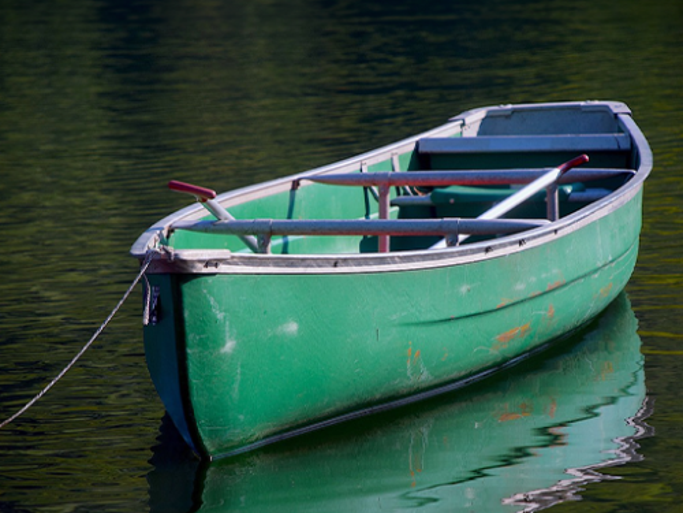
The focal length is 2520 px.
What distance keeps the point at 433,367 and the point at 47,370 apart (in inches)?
115

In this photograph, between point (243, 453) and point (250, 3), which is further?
point (250, 3)

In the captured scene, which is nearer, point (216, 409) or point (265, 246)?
point (216, 409)

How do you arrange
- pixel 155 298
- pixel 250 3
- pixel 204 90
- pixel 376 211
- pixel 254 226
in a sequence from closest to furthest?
pixel 155 298 → pixel 254 226 → pixel 376 211 → pixel 204 90 → pixel 250 3

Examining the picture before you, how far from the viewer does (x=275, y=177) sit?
26463 mm

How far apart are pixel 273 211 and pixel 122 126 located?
17.2 m

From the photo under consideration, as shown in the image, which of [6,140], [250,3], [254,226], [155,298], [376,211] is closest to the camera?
[155,298]

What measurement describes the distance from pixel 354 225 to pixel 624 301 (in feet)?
13.9

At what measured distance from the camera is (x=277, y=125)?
32389 mm

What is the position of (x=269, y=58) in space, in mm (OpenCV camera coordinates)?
(-1266, -3496, 44556)

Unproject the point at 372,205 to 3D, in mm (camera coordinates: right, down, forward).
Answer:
(224, -368, 18391)

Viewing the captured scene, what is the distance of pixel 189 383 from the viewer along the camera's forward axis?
452 inches

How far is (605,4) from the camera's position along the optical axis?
5628 centimetres

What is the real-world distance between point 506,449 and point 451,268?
3.33 ft

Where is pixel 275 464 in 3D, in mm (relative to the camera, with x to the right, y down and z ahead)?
(-321, 1005, 12211)

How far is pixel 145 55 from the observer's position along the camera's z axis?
156ft

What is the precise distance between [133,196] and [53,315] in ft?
25.9

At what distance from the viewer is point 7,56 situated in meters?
48.5

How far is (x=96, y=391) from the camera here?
14463 millimetres

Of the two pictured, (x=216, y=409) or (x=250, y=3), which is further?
(x=250, y=3)

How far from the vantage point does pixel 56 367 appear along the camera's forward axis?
50.2 feet

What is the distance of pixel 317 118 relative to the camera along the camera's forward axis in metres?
33.0

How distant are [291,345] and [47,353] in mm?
4263
